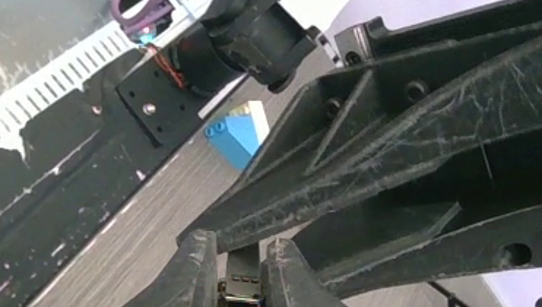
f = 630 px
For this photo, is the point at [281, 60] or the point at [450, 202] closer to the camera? The point at [450, 202]
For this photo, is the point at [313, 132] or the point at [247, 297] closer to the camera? The point at [247, 297]
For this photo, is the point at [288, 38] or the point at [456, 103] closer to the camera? The point at [456, 103]
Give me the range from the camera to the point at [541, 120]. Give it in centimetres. 15.4 cm
